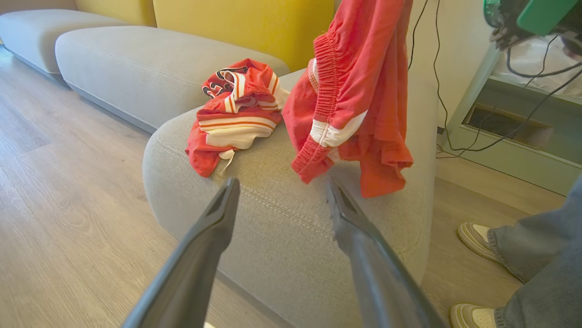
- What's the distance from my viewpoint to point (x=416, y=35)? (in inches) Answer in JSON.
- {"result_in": 44.3}
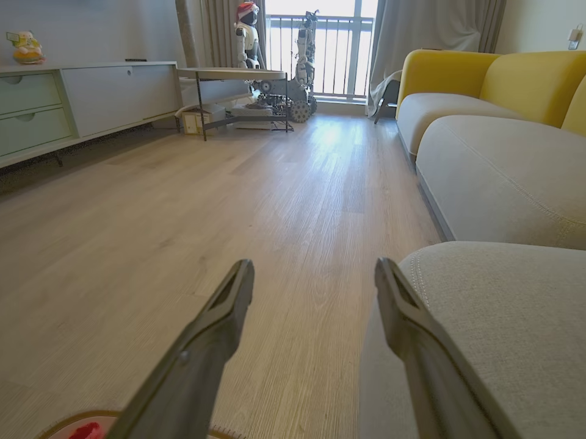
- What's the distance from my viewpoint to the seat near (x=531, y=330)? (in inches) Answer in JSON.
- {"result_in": 9.3}
